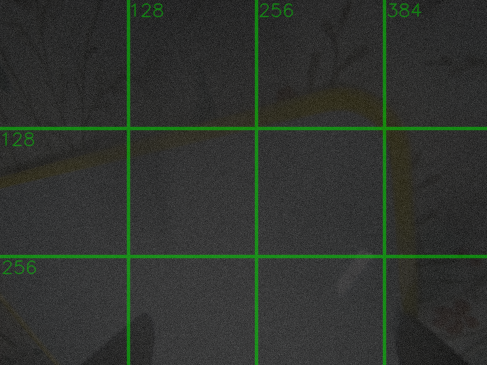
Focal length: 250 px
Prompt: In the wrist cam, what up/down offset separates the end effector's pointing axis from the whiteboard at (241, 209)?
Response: 3.5 centimeters up

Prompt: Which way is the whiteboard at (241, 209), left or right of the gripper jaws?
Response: Left

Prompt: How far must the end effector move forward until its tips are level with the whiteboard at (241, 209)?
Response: About 2.5 centimeters

